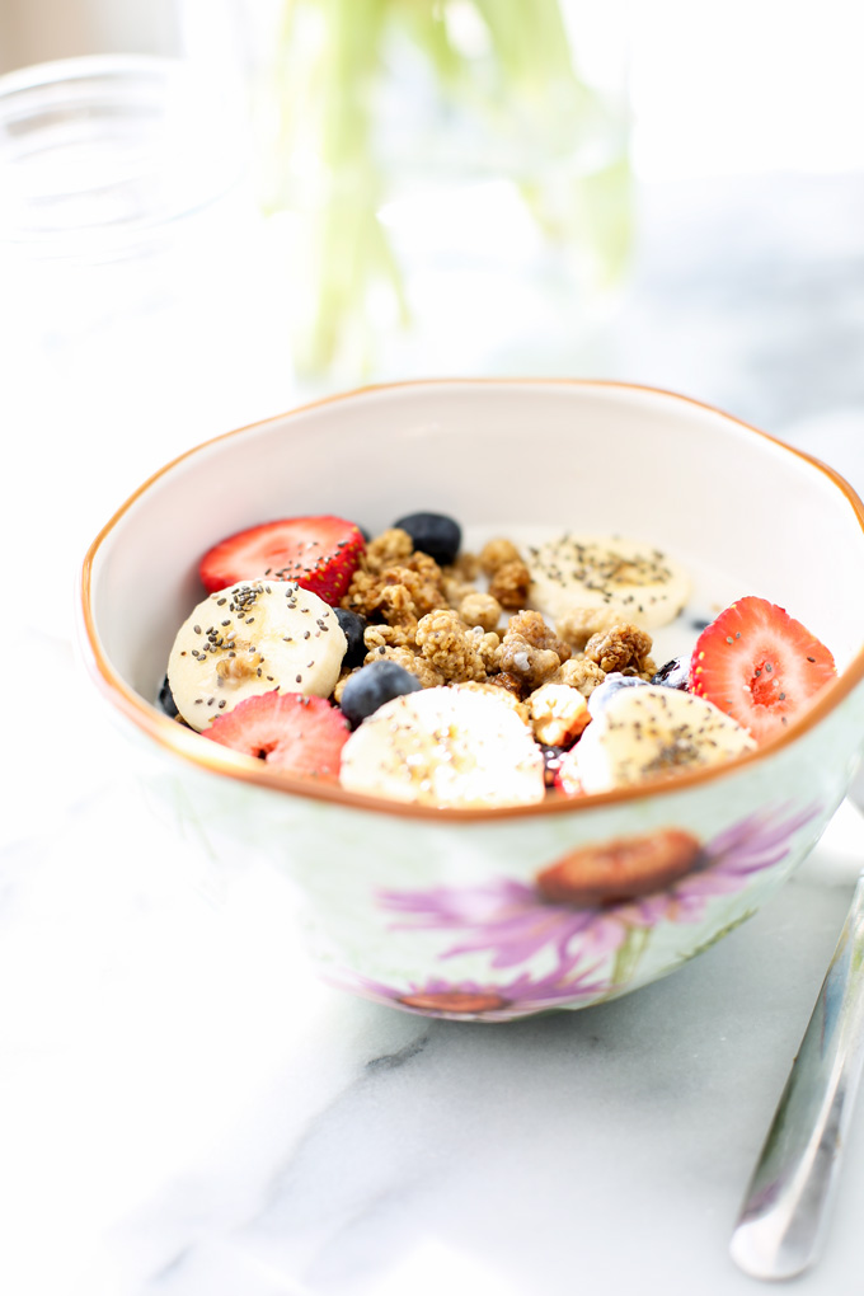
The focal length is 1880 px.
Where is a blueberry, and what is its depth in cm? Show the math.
Location: (375, 689)
Edges: (342, 709), (408, 670)
Size in the image = sqrt((408 - 342)^2 + (709 - 670)^2) = 77 px
Actual size: about 1.3 cm
Depth = focal length * actual size / size in the image = 1880 * 1.3 / 77 = 31.7 cm
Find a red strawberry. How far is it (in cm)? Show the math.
Location: (289, 555)
Edges: (201, 562), (362, 548)
Size in the image = sqrt((362 - 201)^2 + (562 - 548)^2) = 162 px
Actual size: about 3.1 cm
Depth = focal length * actual size / size in the image = 1880 * 3.1 / 162 = 36.0 cm
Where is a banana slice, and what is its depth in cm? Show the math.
Location: (446, 751)
Edges: (342, 749), (541, 756)
Size in the image = sqrt((541 - 342)^2 + (756 - 749)^2) = 199 px
Actual size: about 3.1 cm
Depth = focal length * actual size / size in the image = 1880 * 3.1 / 199 = 29.3 cm
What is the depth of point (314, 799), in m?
0.26
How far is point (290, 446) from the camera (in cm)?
36.6
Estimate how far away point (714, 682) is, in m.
0.31
